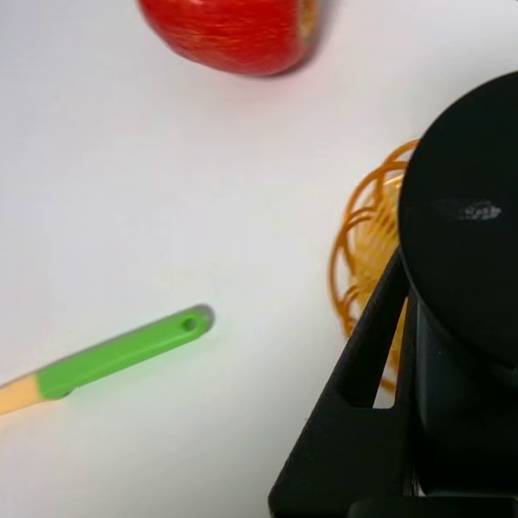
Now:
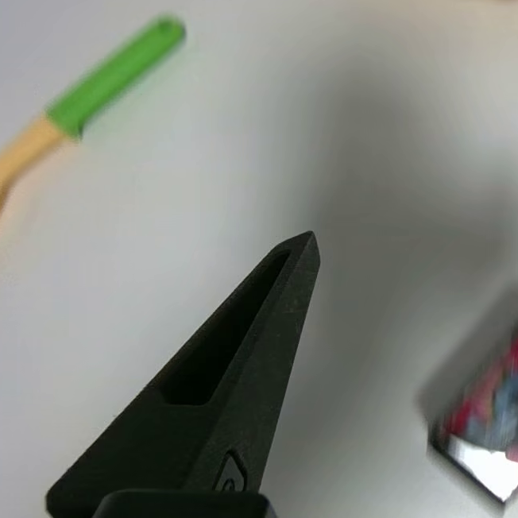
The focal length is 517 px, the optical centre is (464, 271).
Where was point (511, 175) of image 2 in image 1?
out of view
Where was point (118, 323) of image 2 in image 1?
out of view
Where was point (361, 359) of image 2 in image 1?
out of view
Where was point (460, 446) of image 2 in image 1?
out of view
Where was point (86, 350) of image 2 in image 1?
out of view
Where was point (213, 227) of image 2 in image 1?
out of view
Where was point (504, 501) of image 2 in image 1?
out of view
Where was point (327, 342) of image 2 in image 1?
out of view
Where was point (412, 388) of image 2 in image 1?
out of view
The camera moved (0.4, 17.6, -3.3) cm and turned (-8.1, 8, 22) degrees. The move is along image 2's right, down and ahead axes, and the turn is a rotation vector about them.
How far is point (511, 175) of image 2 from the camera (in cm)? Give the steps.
Same point in image 1: out of view, so can't triangulate
Depth ~ 27.2 cm
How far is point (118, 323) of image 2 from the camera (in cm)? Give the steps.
Same point in image 1: out of view, so can't triangulate
Depth ~ 25.5 cm
